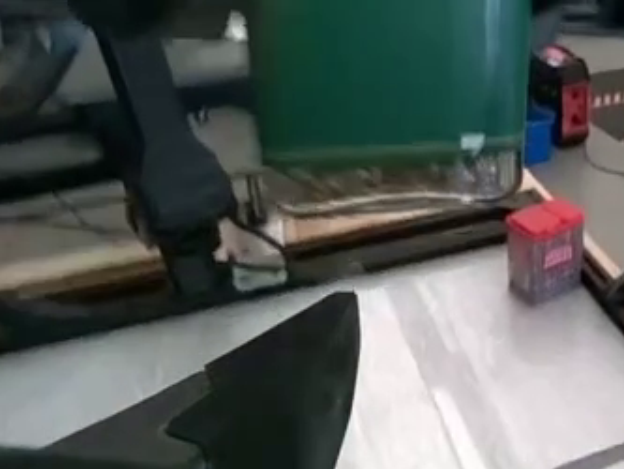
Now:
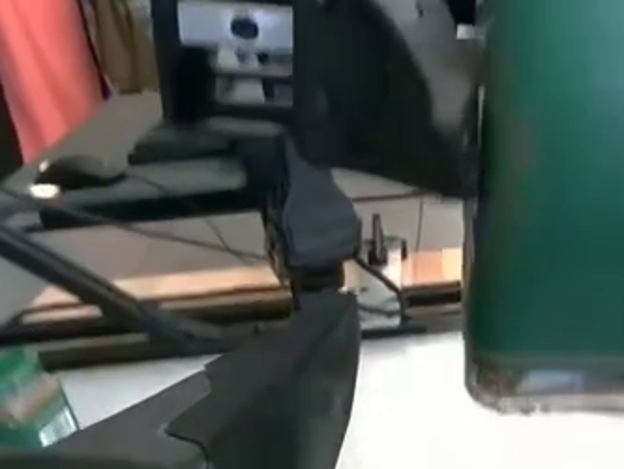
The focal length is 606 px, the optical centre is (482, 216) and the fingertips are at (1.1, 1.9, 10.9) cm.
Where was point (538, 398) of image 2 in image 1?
[342, 200]
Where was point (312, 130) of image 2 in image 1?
[95, 0]
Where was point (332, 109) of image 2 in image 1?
out of view
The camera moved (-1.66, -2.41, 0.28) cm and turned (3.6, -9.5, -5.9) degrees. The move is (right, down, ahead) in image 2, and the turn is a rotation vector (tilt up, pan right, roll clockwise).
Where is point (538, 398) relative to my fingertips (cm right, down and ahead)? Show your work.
Same point in image 1: (342, 200)
Lens distortion: small
With the camera's turn undone = (342, 200) rotated by (-3.6, 9.5, 5.9) degrees = (445, 229)
Disparity in y = 229 - 398 = -169 px
Pixels from centre = 229 - 216 = 13 px
Depth = (focal length * move down - pixels from centre * move ahead) / disparity = (606 * (-2.41) - 13 * 0.28) / (-169) = (-1460.46 - 3.64) / (-169) = -1464.1 / (-169) = 8.7 cm
Right of the camera = (x - centre x) * depth / focal length = (538 - 482) * 8.7 / 606 = 0.8 cm
Down from the camera = (y - centre y) * depth / focal length = (398 - 216) * 8.7 / 606 = 2.6 cm
Offset = (right, down, depth) - fingertips = (0.8, 2.6, 8.7) - (1.1, 1.9, 10.9) = (-0.3, 0.7, -2.2) cm
Would the fingertips close on that exact spot? yes
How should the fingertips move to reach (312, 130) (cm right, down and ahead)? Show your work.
Same point in image 1: (95, 0)
Lens distortion: small
With the camera's turn undone = (95, 0) rotated by (-3.6, 9.5, 5.9) degrees = (249, 28)
Disparity in y = 28 - 130 = -102 px
Pixels from centre = 28 - 216 = -188 px
Depth = (focal length * move down - pixels from centre * move ahead) / disparity = (606 * (-2.41) - (-188) * 0.28) / (-102) = (-1460.46 - (-52.64)) / (-102) = -1407.82 / (-102) = 13.8 cm
Right of the camera = (x - centre x) * depth / focal length = (312 - 482) * 13.8 / 606 = -3.9 cm
Down from the camera = (y - centre y) * depth / focal length = (130 - 216) * 13.8 / 606 = -2.0 cm
Offset = (right, down, depth) - fingertips = (-3.9, -2.0, 13.8) - (1.1, 1.9, 10.9) = (-5.0, -3.9, 2.9) cm
Would the fingertips close on that exact spot? no
